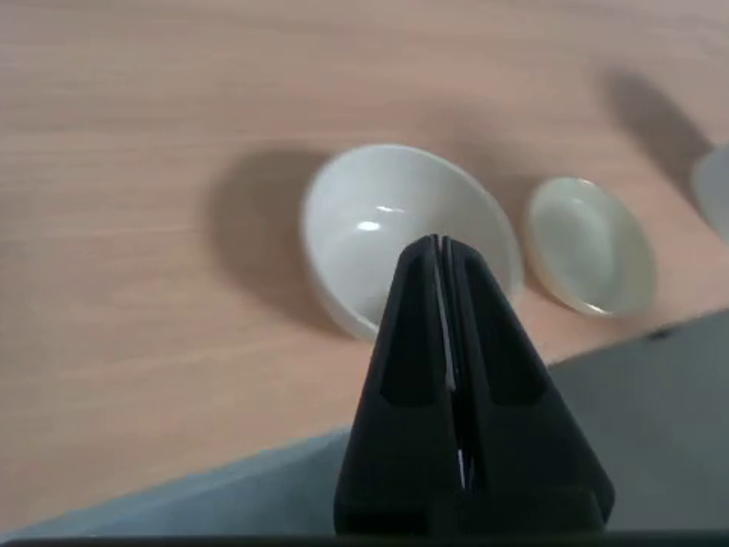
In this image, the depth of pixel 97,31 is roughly 37.9 centimetres.
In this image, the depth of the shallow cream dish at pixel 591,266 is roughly 45.0 centimetres.
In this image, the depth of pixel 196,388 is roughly 30.9 centimetres.
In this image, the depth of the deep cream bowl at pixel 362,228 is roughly 37.6 centimetres.
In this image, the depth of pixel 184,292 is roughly 32.8 centimetres.
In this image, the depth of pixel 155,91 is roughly 37.5 centimetres.
